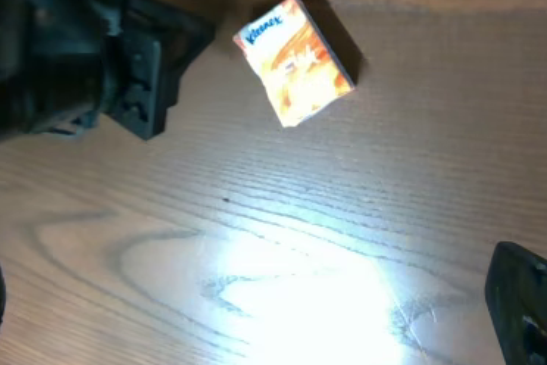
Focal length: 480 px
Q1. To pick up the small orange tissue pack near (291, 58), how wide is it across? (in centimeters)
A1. 4.8 cm wide.

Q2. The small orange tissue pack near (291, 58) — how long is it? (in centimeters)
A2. Looks like 7.0 cm.

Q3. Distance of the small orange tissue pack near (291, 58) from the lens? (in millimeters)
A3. Somewhere near 308 mm.

